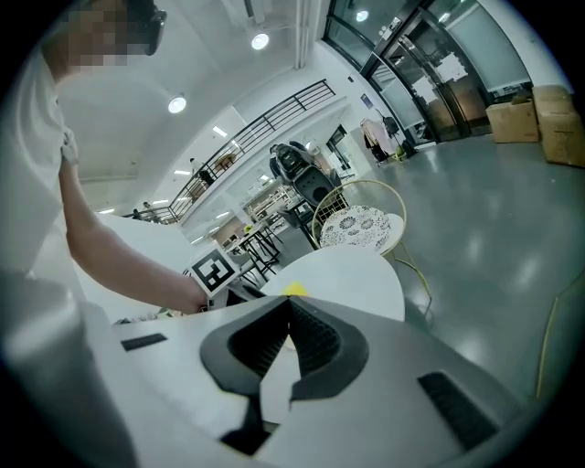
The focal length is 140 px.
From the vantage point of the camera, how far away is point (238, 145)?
4.196 metres

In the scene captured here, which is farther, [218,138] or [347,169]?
[347,169]

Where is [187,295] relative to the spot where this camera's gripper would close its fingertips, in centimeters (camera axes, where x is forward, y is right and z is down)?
(7.9, -16.7, 5.6)

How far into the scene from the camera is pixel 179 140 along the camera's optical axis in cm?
345.0

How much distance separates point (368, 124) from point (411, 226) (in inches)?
141.87

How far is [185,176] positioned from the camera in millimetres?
4433

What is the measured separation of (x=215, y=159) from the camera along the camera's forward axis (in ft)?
14.316

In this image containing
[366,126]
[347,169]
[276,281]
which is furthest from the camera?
[347,169]

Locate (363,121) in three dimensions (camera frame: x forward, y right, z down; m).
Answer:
(3.215, 2.137, -3.280)

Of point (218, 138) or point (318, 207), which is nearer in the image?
point (318, 207)

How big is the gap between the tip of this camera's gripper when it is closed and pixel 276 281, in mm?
428

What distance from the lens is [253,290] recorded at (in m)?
0.288

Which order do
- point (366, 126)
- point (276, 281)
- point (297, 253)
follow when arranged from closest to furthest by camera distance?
1. point (276, 281)
2. point (297, 253)
3. point (366, 126)

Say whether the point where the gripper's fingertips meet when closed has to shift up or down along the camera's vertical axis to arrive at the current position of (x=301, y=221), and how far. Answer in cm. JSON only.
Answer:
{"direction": "up", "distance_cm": 18.4}

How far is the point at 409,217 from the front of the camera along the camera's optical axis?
136.0 cm

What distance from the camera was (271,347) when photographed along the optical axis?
0.253 feet

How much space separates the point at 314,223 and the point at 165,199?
652.7cm

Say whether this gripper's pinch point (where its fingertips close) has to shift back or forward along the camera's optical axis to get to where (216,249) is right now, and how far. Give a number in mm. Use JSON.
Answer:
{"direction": "forward", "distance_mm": 99}

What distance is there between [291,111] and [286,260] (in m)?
4.719

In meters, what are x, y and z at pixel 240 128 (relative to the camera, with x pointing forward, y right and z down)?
(4.242, -1.885, -3.773)

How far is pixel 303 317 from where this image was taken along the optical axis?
0.080 m

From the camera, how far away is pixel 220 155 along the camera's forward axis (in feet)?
13.930

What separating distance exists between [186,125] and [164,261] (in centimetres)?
436.3

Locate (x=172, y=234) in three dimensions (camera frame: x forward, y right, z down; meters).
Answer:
(2.816, -2.992, 0.099)

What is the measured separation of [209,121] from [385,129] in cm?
556.4

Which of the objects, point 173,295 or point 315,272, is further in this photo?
point 315,272

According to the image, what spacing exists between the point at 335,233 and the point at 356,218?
0.518 ft
